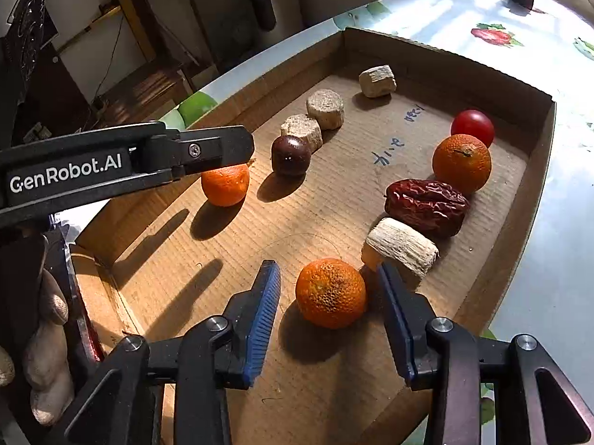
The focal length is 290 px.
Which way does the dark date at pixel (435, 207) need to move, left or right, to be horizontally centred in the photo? Left
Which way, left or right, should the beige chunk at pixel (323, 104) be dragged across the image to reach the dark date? Right
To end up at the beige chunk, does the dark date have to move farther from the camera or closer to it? Farther
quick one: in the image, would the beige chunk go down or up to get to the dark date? Down
